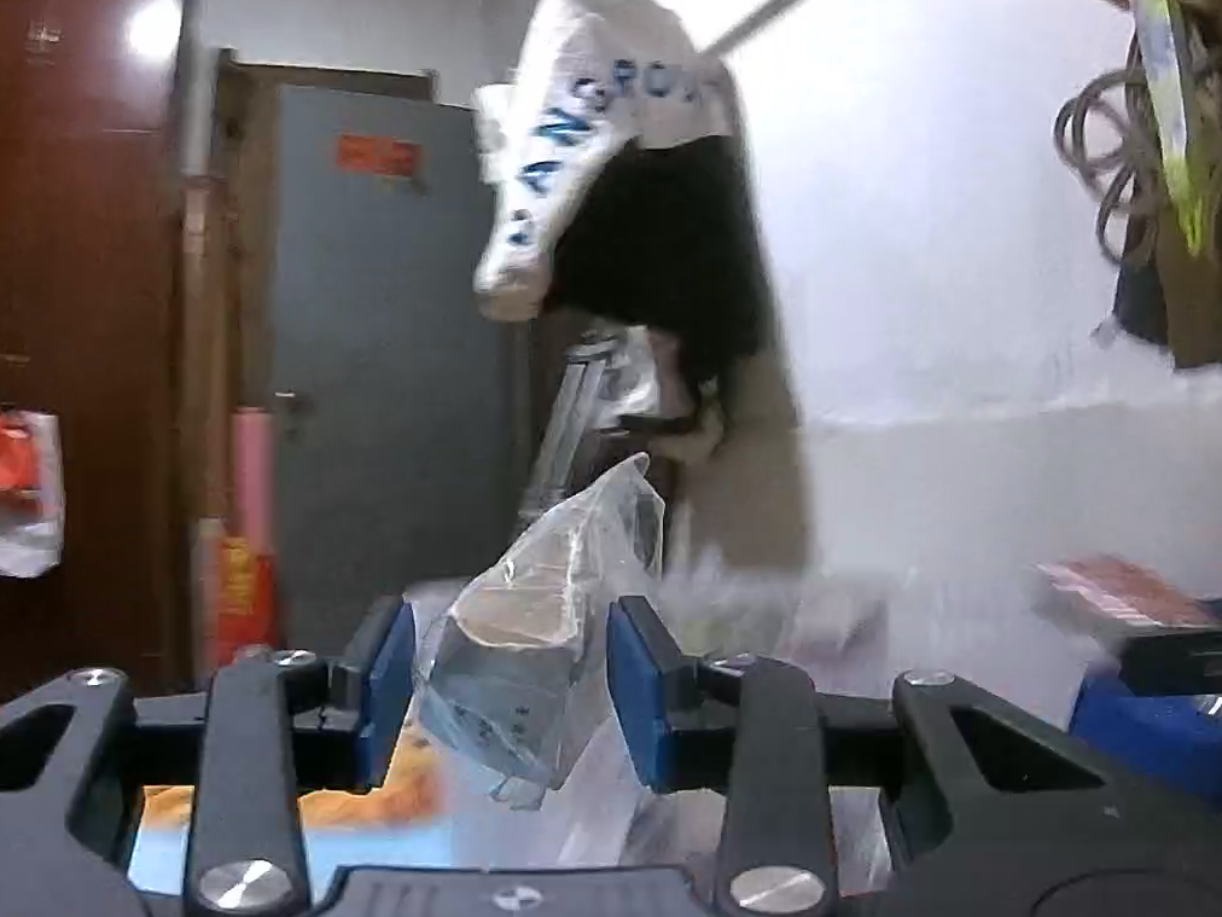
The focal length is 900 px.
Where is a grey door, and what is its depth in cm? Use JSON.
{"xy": [389, 343], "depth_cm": 279.2}
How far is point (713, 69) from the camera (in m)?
1.60
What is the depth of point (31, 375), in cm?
215.7
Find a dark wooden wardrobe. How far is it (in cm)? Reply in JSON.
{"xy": [27, 283], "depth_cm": 215.5}
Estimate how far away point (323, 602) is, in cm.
269.2
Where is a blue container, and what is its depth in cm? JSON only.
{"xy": [1174, 730], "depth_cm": 56.0}
